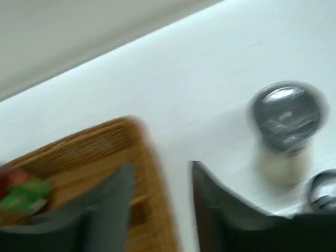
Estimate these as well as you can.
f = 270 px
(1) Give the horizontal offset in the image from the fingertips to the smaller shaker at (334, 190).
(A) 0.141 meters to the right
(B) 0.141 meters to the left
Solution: A
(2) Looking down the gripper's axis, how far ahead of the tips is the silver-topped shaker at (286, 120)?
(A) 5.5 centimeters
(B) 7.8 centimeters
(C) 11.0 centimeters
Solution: B
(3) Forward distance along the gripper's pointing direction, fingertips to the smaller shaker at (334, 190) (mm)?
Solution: 25 millimeters
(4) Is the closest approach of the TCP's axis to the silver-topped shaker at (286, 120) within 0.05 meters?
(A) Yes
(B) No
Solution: B
